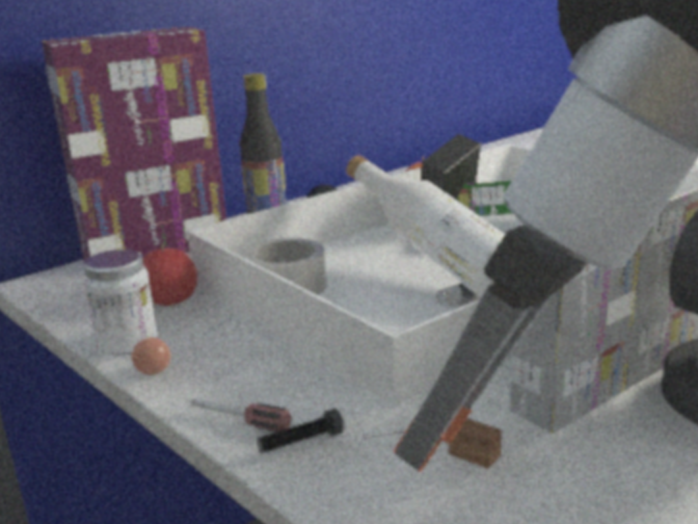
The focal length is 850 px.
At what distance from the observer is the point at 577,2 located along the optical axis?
1.301 ft

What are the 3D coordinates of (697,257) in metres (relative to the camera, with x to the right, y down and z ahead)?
(0.307, -0.004, 0.737)

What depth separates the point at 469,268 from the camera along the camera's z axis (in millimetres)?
974

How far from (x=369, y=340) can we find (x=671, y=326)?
0.31 m

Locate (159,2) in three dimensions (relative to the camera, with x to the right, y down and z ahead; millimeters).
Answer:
(-271, -370, 1253)

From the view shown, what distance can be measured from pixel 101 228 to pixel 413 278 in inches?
16.59

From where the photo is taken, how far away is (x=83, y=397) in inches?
52.64

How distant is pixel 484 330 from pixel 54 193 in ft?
3.11

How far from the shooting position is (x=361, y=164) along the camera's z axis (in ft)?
3.68

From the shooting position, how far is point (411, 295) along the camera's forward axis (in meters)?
1.05

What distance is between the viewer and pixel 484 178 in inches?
55.11

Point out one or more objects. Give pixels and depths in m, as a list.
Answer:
- ball (151, 355): 0.877 m
- box (137, 137): 1.138 m

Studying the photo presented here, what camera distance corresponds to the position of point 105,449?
1387 millimetres

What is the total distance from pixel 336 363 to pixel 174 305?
273 millimetres

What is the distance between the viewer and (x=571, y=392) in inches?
29.91
